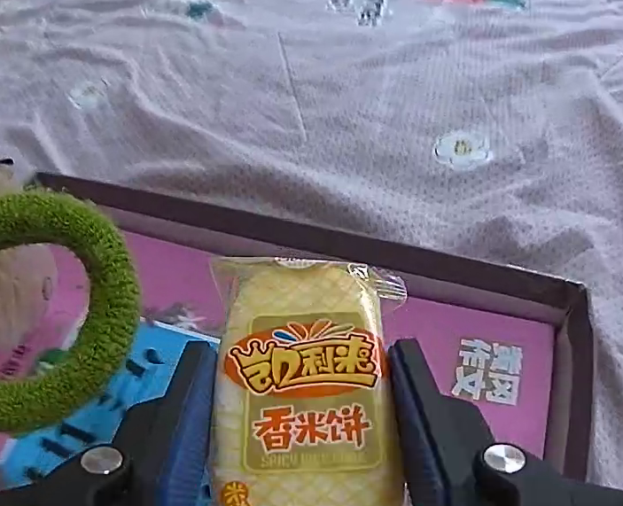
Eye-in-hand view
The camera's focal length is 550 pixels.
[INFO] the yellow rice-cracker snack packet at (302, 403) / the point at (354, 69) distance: 0.311 m.
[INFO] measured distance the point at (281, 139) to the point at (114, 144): 0.111 m.
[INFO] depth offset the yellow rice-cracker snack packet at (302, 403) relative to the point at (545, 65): -0.262 m.
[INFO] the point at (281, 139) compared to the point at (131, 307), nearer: The point at (131, 307).
